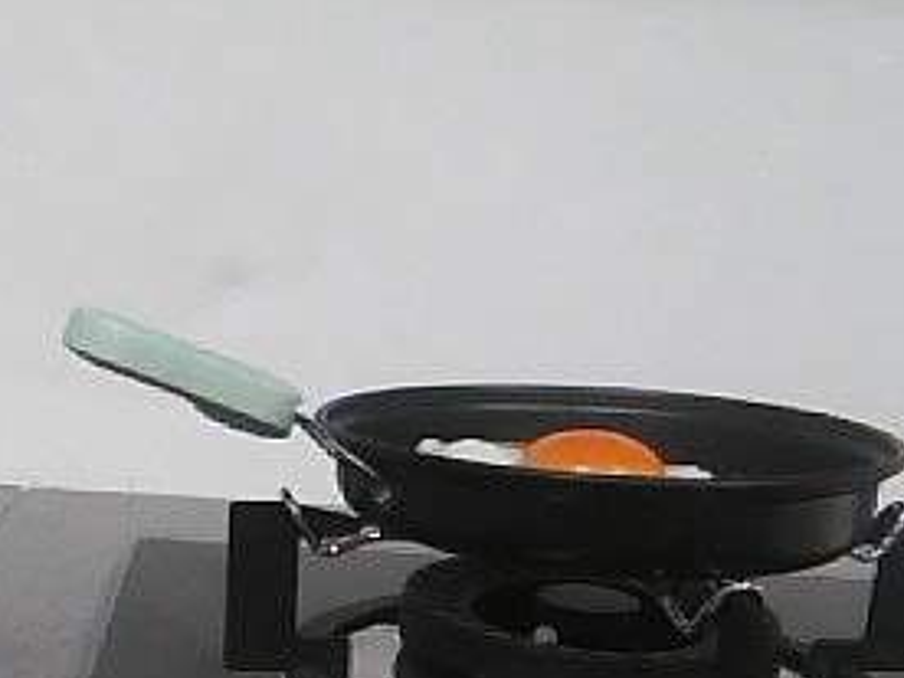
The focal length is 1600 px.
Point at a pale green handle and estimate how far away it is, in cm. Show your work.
Position in the image: (250, 401)
Opposite edges: (65, 326), (296, 419)
Size in the image = √((296 − 65)² + (419 − 326)²) = 249 px
Actual size ≈ 6.3 cm
Depth = focal length × actual size ÷ size in the image = 1600 × 6.3 ÷ 249 = 40.5 cm
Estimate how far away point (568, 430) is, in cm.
52.6
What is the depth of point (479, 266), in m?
0.708
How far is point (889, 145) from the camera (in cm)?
69.4
